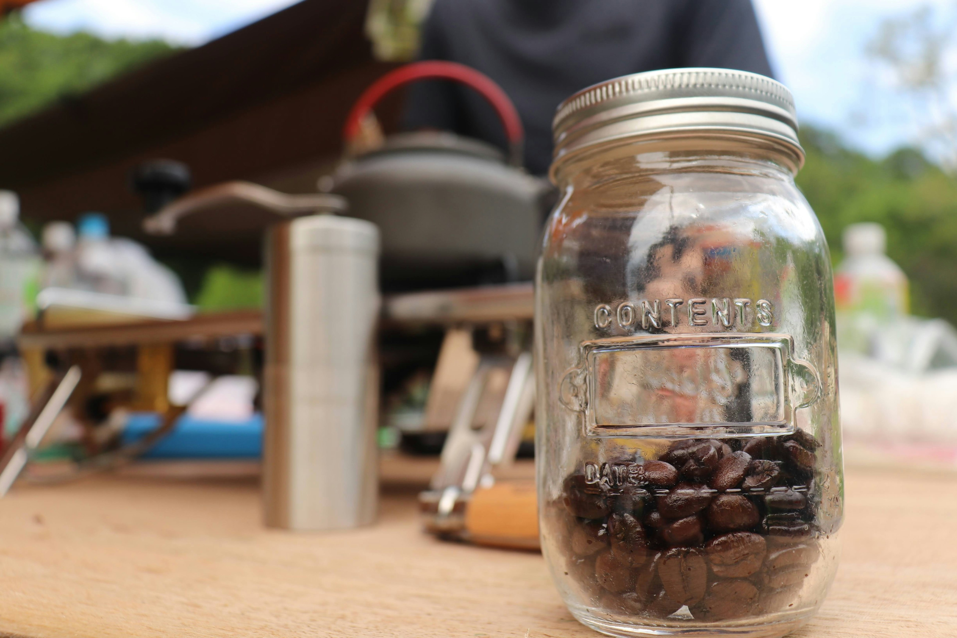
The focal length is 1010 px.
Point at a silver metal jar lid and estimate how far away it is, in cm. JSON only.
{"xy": [677, 108], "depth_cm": 30.8}
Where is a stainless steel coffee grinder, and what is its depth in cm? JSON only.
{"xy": [310, 351], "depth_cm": 47.8}
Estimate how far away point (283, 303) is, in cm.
48.2
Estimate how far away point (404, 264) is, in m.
0.53
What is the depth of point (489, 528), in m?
0.43
